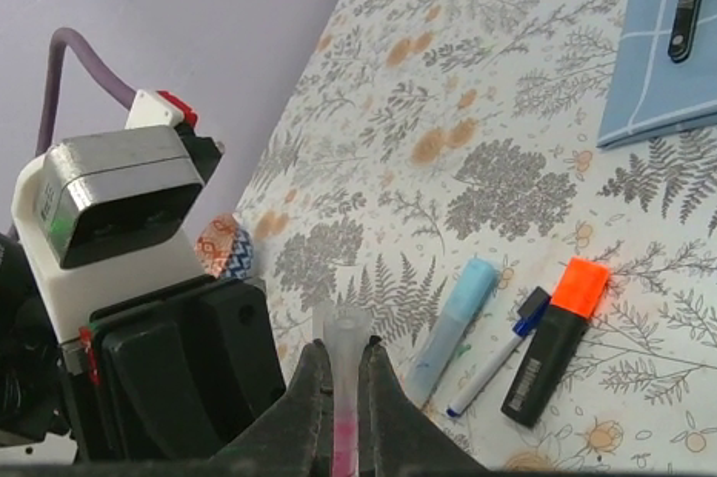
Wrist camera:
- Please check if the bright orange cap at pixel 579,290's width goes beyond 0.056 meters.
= No
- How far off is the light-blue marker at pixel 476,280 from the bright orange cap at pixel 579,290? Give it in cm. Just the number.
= 8.1
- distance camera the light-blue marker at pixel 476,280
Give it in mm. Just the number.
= 422
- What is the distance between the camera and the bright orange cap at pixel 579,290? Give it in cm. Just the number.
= 35.7
